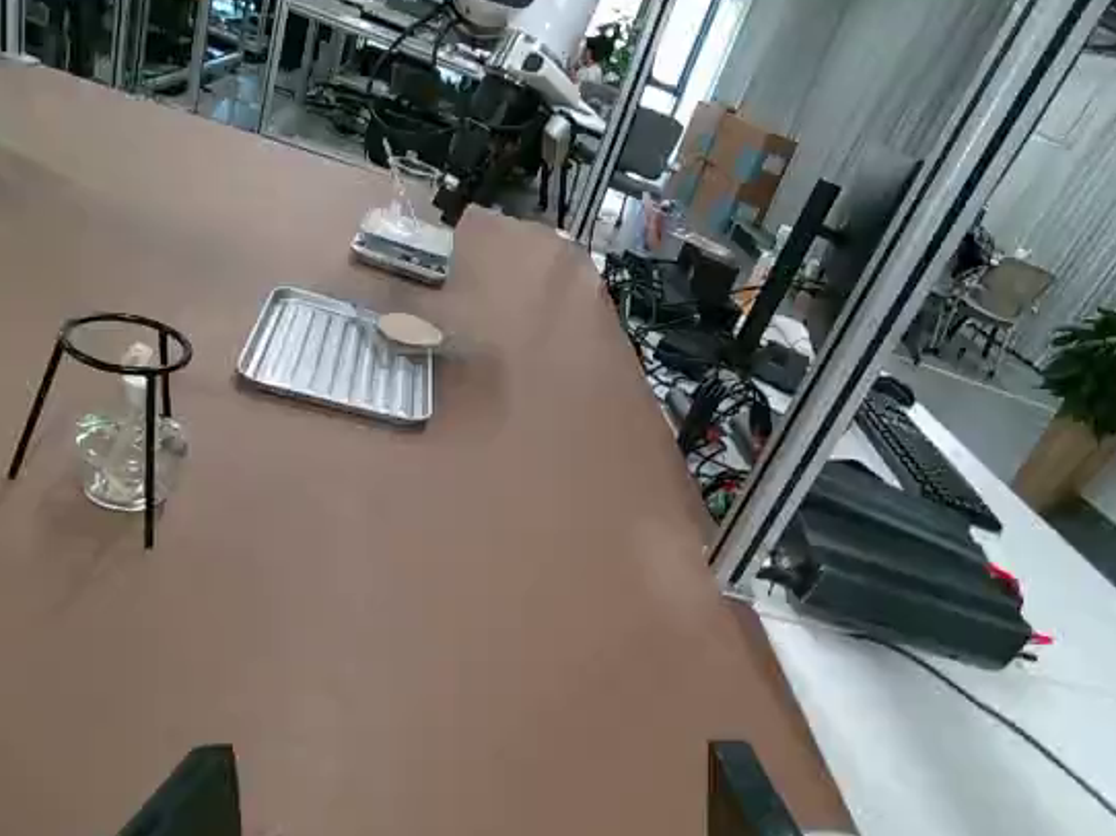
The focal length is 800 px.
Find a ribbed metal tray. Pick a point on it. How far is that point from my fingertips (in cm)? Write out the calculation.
Where the fingertips would meet: at (479, 746), depth ≈ 15.6 cm
Ribbed metal tray: at (318, 349), depth ≈ 88.3 cm
Forward = object depth − fingertip depth = 88.3 − 15.6 = 72.7 cm
Right of the fingertips ≈ -21.9 cm
Down from the fingertips ≈ -18.5 cm
Straight-line distance = √(forward² + right² + down²) = √(72.7² + (-21.9)² + (-18.5)²) = 78.1 cm
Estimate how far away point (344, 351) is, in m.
0.900
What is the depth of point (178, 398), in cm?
71.9
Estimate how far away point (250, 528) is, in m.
0.607
